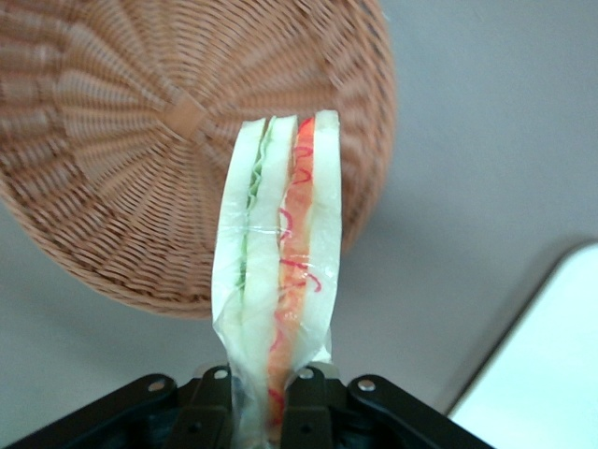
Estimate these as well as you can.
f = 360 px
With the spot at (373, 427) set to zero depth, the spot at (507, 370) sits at 22.2 cm.
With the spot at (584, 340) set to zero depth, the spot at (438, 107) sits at -4.3 cm.
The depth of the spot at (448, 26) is 25.1 cm.
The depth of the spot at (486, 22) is 24.8 cm.
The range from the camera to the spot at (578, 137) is 26.4 cm.
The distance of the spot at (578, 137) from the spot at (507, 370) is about 20.6 cm.
